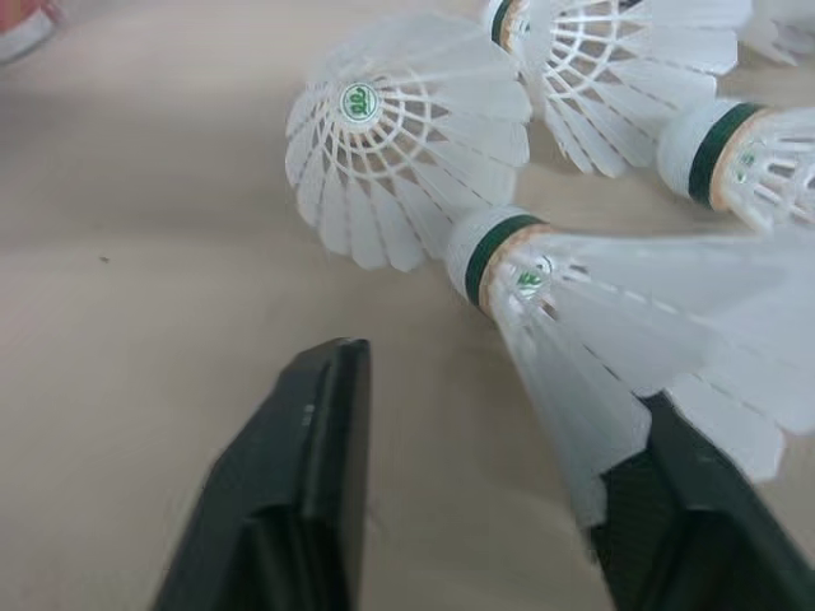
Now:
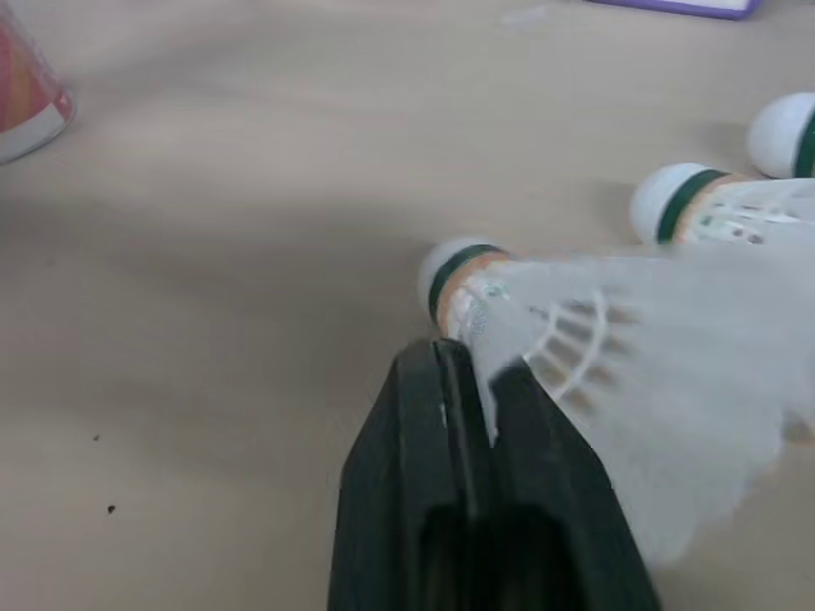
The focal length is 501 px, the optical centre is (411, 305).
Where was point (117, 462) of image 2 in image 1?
[106, 239]
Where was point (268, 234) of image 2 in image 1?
[215, 92]
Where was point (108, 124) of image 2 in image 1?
[88, 26]
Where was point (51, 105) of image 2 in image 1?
[39, 9]
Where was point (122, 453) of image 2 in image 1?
[109, 234]
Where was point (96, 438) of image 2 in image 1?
[91, 228]
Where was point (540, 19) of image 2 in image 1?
out of view
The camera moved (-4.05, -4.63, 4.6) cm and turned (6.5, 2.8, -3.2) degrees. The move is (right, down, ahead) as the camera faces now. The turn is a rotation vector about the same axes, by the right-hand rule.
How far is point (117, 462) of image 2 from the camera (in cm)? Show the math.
Match in image 1: (106, 239)
Lens distortion: small
Without the rotation = (106, 239) rotated by (-6.5, -2.8, 3.2) degrees = (78, 277)
Parallax in y = 277 - 462 = -185 px
Pixels from centre = 277 - 305 = -28 px
Depth = (focal length * move down - pixels from centre * move ahead) / parallax = (501 * (-4.63) - (-28) * 4.6) / (-185) = (-2319.63 - (-128.8)) / (-185) = -2190.83 / (-185) = 11.8 cm
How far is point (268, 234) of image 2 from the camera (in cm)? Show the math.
Match in image 1: (215, 92)
Lens distortion: small
Without the rotation = (215, 92) rotated by (-6.5, -2.8, 3.2) degrees = (206, 142)
Parallax in y = 142 - 234 = -92 px
Pixels from centre = 142 - 305 = -163 px
Depth = (focal length * move down - pixels from centre * move ahead) / parallax = (501 * (-4.63) - (-163) * 4.6) / (-92) = (-2319.63 - (-749.8)) / (-92) = -1569.83 / (-92) = 17.1 cm
